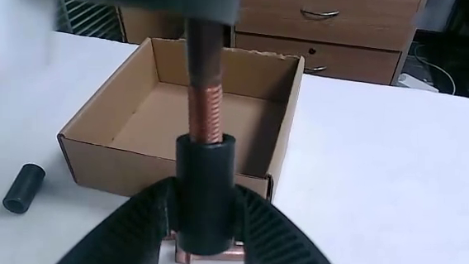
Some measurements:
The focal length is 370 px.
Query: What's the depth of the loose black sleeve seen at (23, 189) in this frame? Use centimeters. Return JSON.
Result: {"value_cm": 27.4}
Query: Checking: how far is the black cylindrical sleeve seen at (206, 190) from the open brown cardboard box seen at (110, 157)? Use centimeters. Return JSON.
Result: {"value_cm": 16.2}
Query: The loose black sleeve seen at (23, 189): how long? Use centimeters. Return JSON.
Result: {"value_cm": 3.8}
